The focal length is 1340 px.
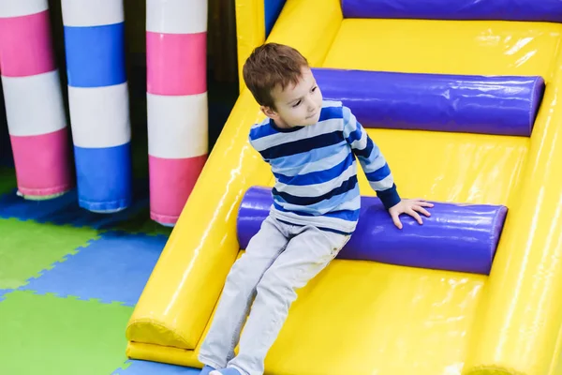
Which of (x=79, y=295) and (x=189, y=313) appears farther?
(x=79, y=295)

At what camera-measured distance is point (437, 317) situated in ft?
10.8

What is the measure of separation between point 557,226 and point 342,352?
2.01 feet

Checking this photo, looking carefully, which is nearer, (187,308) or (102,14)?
(187,308)

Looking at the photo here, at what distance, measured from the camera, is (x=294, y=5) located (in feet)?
16.0

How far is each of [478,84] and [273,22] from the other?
110cm

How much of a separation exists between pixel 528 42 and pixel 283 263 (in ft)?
5.15

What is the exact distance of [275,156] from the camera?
10.9ft

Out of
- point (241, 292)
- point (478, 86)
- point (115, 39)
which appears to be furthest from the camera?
point (115, 39)

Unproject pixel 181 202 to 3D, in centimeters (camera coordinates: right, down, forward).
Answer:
(-35, 5, 472)

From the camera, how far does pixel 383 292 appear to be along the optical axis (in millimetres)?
3416

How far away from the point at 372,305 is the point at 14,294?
133cm

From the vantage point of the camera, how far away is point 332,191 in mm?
3300

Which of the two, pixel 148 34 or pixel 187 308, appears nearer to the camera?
pixel 187 308

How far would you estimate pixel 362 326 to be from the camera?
3318 millimetres

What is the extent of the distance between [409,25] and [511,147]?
3.32ft

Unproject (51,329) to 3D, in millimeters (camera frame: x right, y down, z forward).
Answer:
(-651, 402, 3784)

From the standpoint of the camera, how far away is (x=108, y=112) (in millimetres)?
4854

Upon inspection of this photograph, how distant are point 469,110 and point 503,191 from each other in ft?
1.12

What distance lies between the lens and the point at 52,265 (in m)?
4.51

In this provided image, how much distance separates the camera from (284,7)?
493 centimetres

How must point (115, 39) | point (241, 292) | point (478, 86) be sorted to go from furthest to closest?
point (115, 39) > point (478, 86) > point (241, 292)

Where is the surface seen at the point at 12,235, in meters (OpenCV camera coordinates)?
(-0.99, 0.18, 4.93)
